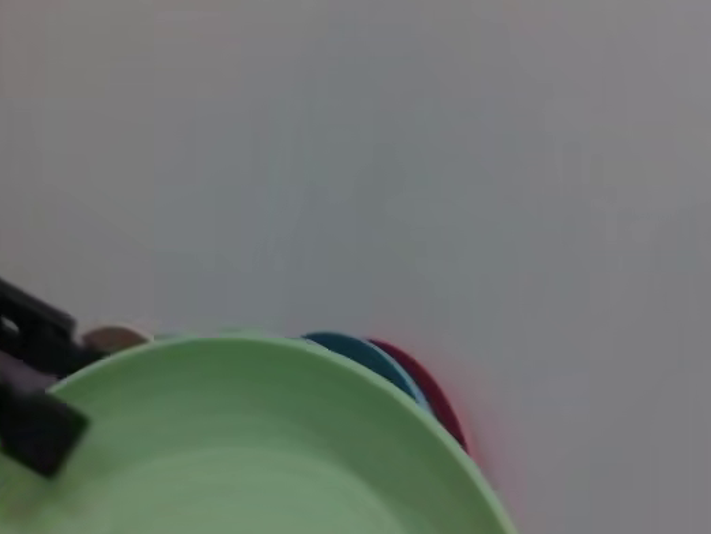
I need to know which of the point at (252,192) and the point at (687,459) is farther from the camera. the point at (252,192)
Camera distance of the point at (371,202)? 52.5 centimeters
Depth reading at the point at (210,271)? 59.9 centimeters
Find the depth of the point at (6,33). 74.2 centimeters
Do you think the point at (651,484) or the point at (19,60) is closer to the camera? the point at (651,484)
